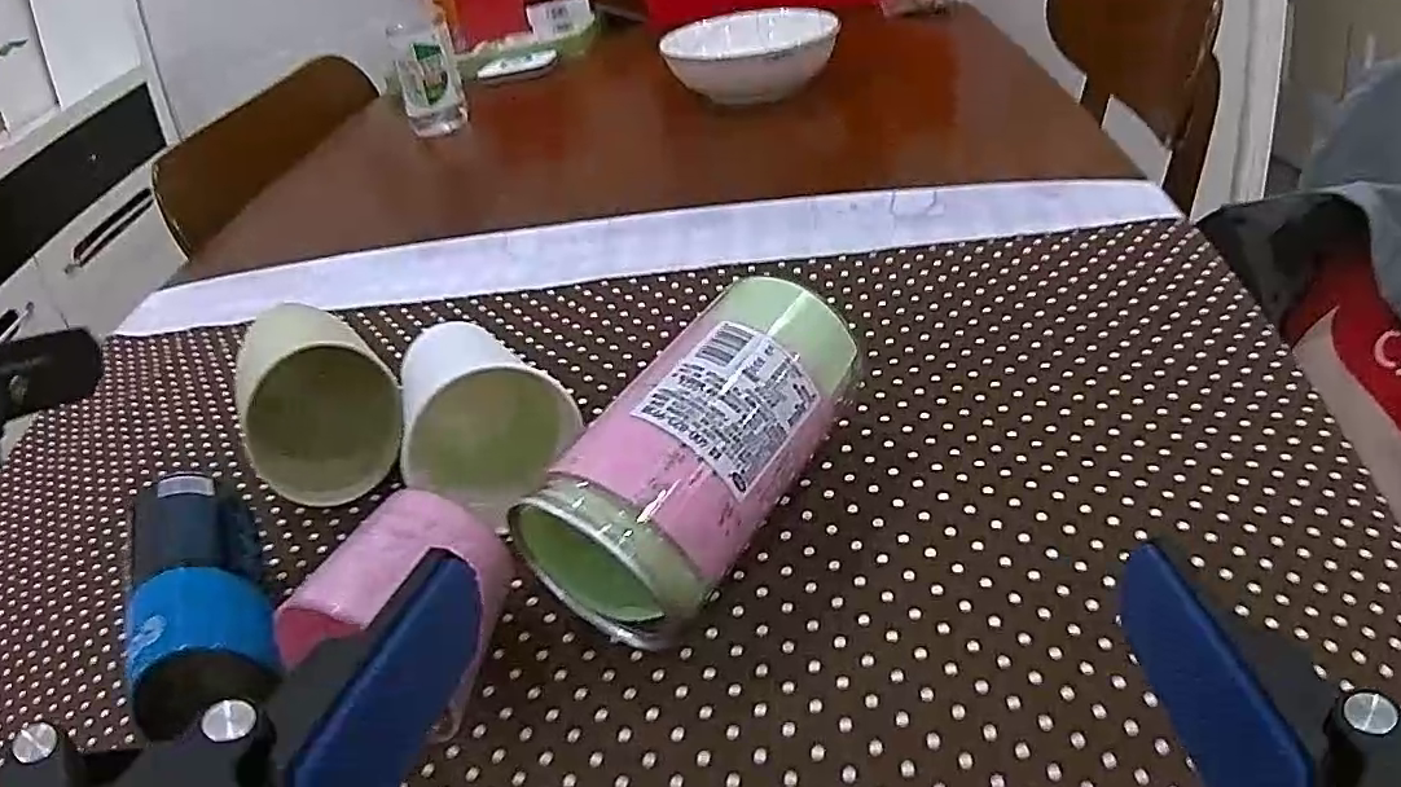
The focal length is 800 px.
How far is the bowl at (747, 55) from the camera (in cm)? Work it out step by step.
Actual size ≈ 14.6 cm
Opposite edges: (672, 69), (834, 46)
Size in the image = √((834 - 672)² + (69 - 46)²) = 164 px
Distance from the camera = focal length · actual size / size in the image = 800 · 14.6 / 164 = 71.2 cm
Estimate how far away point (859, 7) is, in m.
1.004
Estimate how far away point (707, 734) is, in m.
0.224
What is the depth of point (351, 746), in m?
0.072
